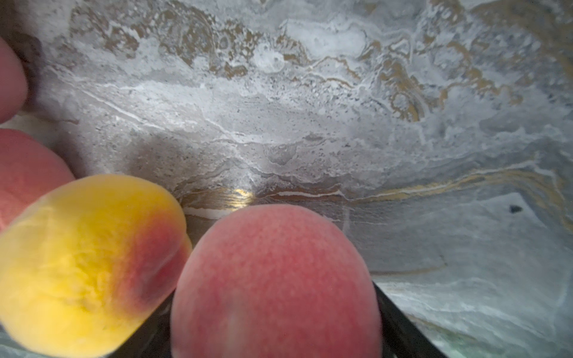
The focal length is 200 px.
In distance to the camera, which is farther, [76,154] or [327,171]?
[76,154]

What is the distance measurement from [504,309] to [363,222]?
0.08 m

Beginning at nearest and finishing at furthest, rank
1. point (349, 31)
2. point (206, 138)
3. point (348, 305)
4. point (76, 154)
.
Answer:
point (348, 305)
point (349, 31)
point (206, 138)
point (76, 154)

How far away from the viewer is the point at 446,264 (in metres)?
0.11

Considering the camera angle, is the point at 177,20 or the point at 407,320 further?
the point at 177,20

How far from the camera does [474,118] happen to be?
0.09 m

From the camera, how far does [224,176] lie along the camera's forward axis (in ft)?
0.41

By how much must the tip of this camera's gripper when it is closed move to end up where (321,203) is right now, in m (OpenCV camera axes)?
(0.025, -0.036, 0.021)

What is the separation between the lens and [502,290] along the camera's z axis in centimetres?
10.5

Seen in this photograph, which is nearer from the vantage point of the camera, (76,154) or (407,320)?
(407,320)

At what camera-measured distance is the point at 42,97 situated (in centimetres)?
14.1

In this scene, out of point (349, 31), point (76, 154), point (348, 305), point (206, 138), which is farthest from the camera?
point (76, 154)

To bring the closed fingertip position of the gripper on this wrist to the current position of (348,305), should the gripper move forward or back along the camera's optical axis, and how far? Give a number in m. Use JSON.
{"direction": "back", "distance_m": 0.032}

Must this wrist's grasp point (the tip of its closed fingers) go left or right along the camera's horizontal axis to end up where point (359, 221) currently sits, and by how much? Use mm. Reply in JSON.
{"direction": "right", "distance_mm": 46}

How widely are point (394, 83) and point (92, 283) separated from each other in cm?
15.0

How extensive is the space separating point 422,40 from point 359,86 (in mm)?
31

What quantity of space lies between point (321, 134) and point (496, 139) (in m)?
0.08

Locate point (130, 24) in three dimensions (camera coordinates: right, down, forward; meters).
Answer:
(-0.086, -0.082, 0.117)

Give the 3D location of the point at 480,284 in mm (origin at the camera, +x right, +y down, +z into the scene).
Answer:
(108, 54, 107)

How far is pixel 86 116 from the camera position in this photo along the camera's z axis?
137mm

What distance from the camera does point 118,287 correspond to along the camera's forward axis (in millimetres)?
80

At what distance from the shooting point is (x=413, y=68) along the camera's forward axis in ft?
0.31

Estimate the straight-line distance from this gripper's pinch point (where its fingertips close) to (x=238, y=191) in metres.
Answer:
0.06

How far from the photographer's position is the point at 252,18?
0.10 meters

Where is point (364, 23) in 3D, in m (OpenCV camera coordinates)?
(0.041, -0.066, 0.094)

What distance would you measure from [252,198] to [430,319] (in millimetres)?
124

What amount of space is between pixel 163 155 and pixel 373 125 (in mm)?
128
